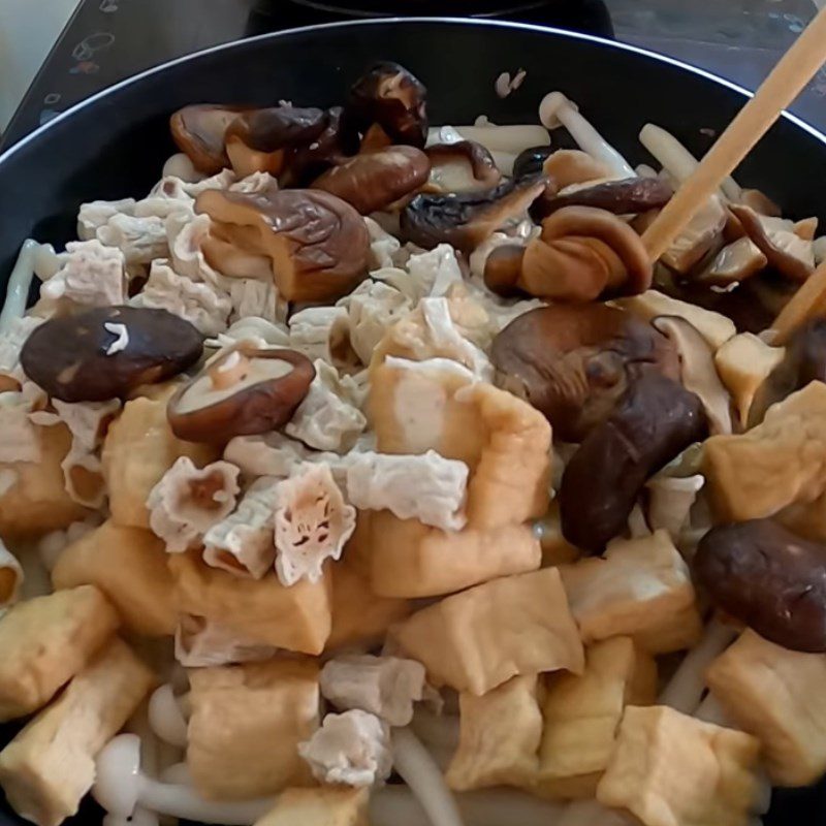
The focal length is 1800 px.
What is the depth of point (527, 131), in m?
0.562
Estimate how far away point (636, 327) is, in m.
0.438
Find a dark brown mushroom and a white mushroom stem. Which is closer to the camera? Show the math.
Dark brown mushroom: pixel (577, 361), depth ≈ 43.3 cm
White mushroom stem: pixel (582, 132), depth ≈ 54.9 cm
Compare the depths: 43.3 < 54.9
Closer: dark brown mushroom
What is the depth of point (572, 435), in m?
0.432
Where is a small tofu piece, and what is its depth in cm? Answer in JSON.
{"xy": [495, 632], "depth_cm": 40.0}
